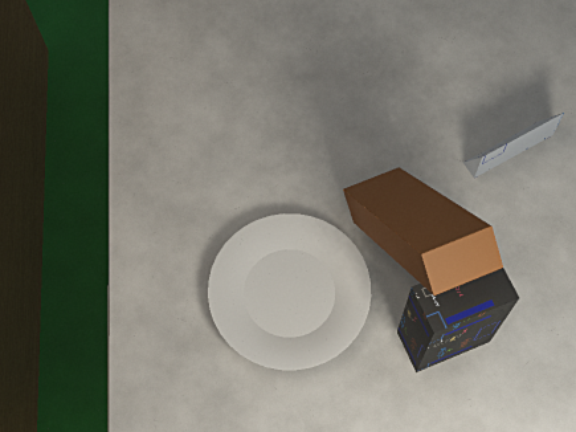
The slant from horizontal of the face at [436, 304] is 0°.
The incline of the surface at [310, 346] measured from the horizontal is 18°.
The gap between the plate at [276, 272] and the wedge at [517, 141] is 16.7 cm.
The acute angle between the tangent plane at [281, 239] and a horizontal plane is 21°.
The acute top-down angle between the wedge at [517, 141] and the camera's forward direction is 62°.
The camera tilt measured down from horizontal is 68°.
